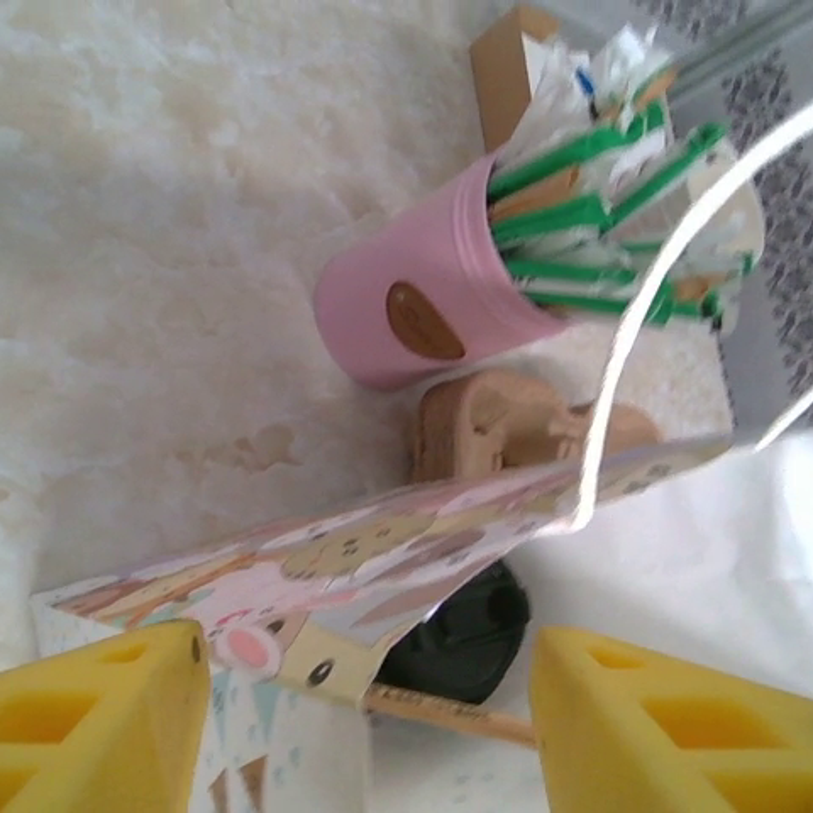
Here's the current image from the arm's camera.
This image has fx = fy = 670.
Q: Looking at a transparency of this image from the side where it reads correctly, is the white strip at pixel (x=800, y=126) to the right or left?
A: Right
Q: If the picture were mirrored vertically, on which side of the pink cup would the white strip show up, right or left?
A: Right
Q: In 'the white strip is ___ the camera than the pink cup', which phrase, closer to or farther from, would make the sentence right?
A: Closer to
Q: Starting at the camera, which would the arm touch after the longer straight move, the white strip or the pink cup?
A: The pink cup
